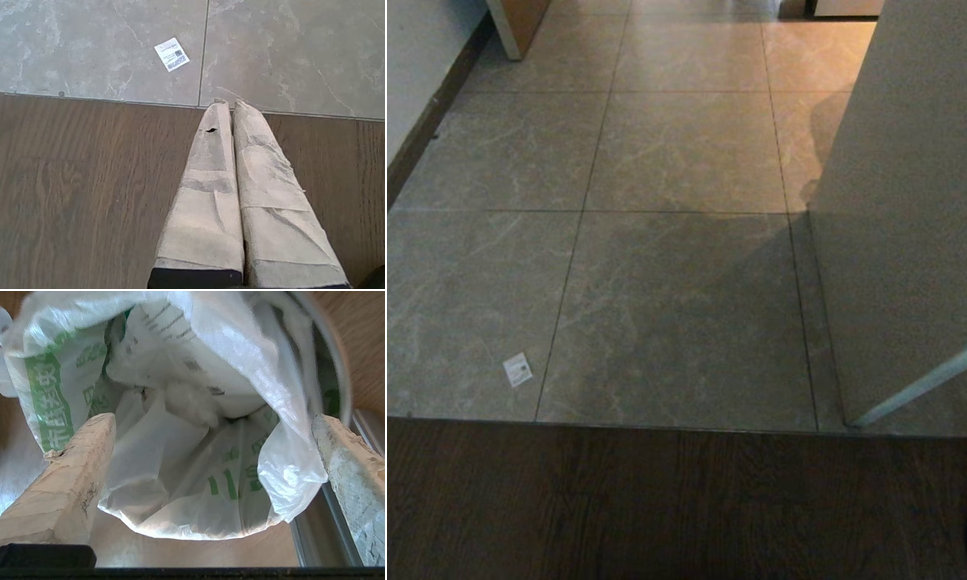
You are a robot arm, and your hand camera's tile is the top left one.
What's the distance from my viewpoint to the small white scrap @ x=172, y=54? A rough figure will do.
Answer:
Somewhere near 31 in.
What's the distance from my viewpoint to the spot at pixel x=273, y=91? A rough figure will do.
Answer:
Somewhere near 30 in.
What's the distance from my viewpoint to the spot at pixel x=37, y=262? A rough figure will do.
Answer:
Somewhere near 26 in.
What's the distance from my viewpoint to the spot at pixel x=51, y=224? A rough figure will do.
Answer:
Somewhere near 26 in.
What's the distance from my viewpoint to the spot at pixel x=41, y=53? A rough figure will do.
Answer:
Somewhere near 31 in.
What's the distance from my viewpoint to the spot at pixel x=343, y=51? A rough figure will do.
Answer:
Somewhere near 31 in.
